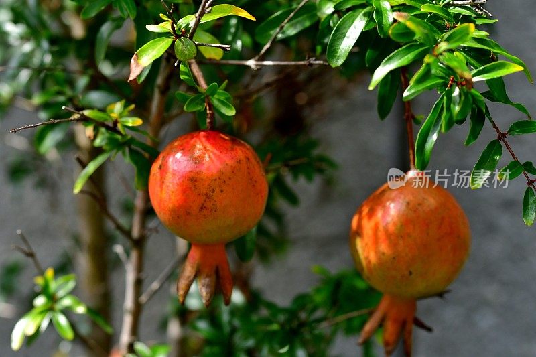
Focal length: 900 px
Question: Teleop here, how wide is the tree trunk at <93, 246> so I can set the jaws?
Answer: Approximately 27mm.

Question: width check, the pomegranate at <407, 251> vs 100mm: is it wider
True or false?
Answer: False.

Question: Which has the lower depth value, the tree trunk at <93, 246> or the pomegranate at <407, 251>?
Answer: The pomegranate.

